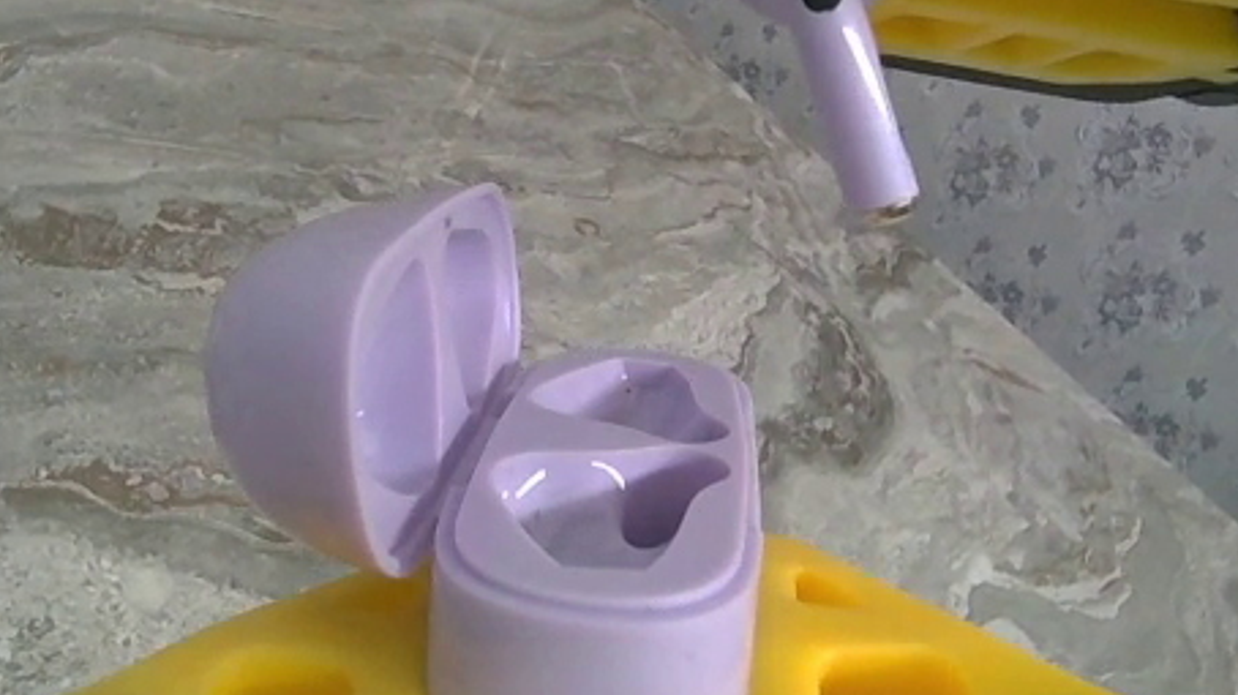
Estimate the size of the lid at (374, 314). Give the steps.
Real size ≈ 2.6 cm
Opposite edges: (278, 522), (431, 193)
Size in the image = √((431 − 278)² + (522 − 193)²) = 363 px
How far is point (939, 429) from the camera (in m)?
0.49
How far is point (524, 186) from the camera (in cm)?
48.4
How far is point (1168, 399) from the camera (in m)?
0.63
